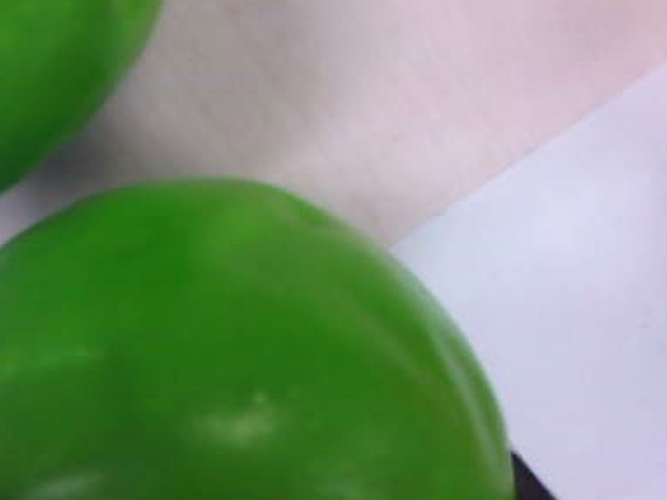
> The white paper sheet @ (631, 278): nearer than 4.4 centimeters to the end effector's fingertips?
no
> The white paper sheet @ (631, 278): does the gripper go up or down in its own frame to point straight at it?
down
